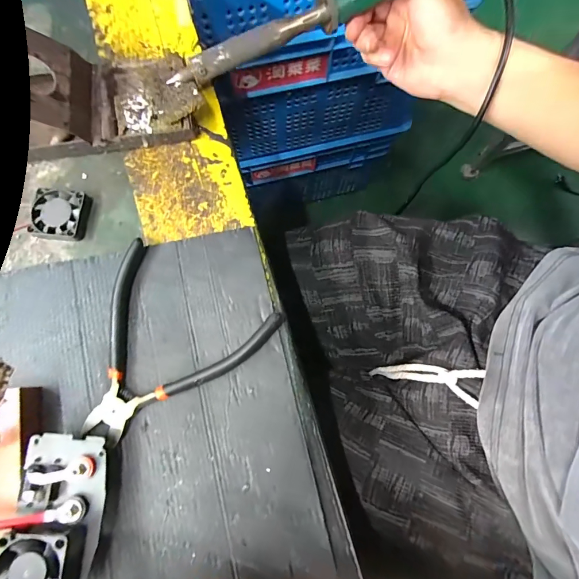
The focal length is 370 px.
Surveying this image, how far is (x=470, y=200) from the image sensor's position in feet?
3.614

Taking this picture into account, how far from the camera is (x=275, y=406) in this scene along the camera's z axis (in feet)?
0.896

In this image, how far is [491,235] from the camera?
15.81 inches

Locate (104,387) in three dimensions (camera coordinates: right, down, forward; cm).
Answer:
(-13.8, 7.3, 27.5)

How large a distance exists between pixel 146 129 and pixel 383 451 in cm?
35.6

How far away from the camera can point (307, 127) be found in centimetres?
72.9

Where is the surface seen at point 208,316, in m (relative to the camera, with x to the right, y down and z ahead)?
(-0.063, 0.021, 0.285)

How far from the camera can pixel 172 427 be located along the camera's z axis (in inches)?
10.64

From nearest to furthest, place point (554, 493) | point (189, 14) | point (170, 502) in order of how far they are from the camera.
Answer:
point (170, 502) < point (554, 493) < point (189, 14)

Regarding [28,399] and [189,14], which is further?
[189,14]

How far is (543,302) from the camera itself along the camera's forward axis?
334 millimetres

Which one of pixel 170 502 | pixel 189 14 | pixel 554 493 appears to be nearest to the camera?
pixel 170 502

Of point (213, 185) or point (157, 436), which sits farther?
point (213, 185)

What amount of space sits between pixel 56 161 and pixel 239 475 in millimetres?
298

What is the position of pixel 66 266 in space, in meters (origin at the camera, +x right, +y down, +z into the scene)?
(-0.179, -0.018, 0.297)

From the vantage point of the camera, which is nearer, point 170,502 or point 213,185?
point 170,502

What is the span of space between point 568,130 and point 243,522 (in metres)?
0.424

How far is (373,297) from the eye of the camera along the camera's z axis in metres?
0.397

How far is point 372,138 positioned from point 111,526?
812 millimetres

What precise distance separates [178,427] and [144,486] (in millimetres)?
45

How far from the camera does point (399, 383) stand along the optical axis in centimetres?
37.9

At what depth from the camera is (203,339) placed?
0.924 ft

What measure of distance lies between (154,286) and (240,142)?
524 mm
